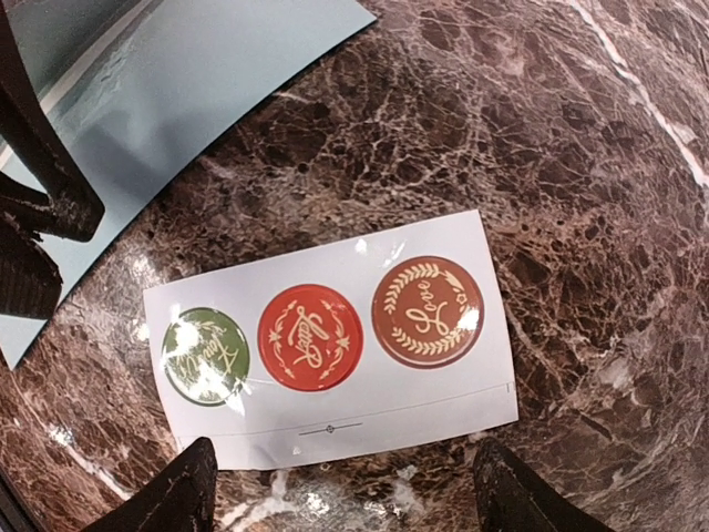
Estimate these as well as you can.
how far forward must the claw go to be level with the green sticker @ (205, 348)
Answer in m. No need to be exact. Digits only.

0.03

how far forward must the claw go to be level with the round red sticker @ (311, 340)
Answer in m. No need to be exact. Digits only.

0.03

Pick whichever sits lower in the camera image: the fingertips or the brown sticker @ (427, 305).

The fingertips

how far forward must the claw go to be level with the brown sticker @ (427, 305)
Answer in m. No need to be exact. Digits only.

0.03

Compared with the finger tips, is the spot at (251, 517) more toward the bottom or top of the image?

Bottom

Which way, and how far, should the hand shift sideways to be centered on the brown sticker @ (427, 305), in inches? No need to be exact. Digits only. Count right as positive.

+1

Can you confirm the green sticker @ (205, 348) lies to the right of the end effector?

No

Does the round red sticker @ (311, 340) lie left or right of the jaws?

left

